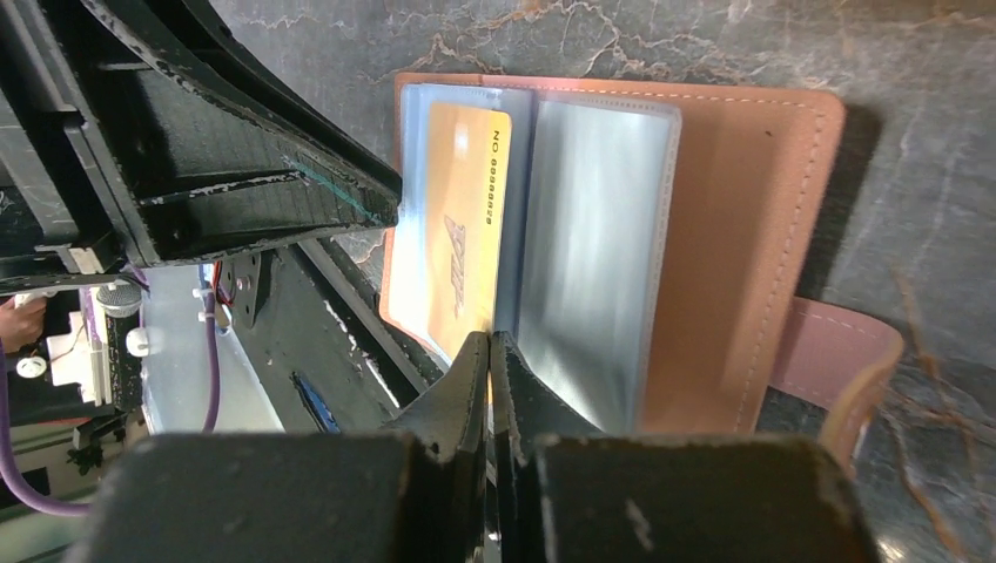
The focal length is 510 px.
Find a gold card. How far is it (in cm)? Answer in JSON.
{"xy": [468, 129], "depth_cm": 14.9}
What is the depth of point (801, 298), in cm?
10.7
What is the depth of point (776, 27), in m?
0.106
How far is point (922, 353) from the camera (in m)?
0.094
